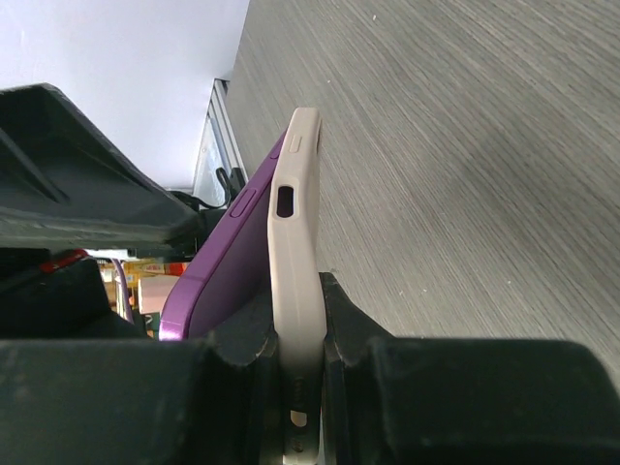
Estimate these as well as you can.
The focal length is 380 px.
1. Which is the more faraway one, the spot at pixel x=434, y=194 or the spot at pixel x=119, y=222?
the spot at pixel x=434, y=194
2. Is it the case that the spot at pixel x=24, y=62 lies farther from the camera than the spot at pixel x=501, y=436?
yes
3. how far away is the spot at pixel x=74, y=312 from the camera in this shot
about 18.4 cm
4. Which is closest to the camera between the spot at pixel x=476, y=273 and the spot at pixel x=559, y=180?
the spot at pixel x=559, y=180
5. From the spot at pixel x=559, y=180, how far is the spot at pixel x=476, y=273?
about 6.6 cm
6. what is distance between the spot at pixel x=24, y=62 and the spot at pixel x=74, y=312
about 57.6 cm
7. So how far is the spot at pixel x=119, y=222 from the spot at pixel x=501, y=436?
about 10.4 cm
